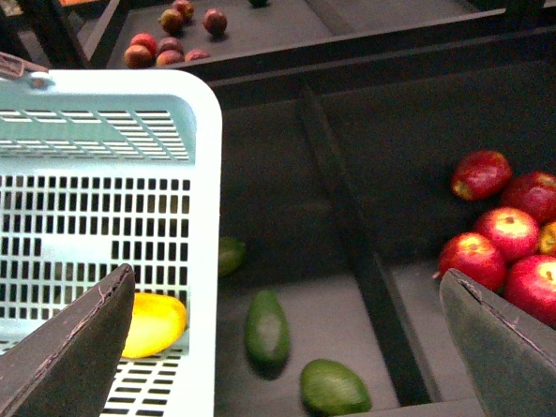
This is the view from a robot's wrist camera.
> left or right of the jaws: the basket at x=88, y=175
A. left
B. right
A
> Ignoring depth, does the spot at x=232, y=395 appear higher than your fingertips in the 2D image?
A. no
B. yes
A
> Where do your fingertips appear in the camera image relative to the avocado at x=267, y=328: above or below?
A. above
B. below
A
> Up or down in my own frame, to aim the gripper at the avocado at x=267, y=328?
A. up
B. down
B
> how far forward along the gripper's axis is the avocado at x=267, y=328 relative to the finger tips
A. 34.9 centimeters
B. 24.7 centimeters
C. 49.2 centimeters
B
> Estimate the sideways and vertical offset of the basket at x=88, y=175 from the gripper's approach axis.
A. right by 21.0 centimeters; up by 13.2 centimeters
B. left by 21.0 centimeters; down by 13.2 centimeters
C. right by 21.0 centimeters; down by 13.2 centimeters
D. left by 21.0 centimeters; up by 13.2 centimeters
B
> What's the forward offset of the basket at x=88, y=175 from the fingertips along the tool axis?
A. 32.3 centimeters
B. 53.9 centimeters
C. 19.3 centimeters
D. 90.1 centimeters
A
